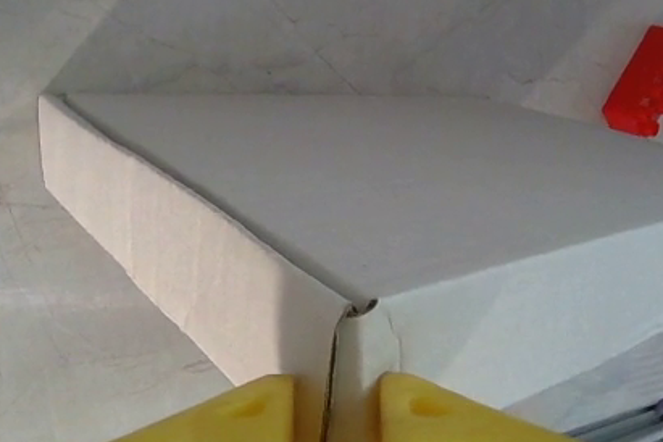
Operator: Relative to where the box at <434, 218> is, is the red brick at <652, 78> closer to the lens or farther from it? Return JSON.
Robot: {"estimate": "farther"}
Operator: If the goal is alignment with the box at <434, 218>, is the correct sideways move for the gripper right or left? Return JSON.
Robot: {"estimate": "right"}
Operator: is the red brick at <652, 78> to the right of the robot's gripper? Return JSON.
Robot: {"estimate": true}
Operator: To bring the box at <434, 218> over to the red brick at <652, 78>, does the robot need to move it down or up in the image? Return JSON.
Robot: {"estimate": "up"}
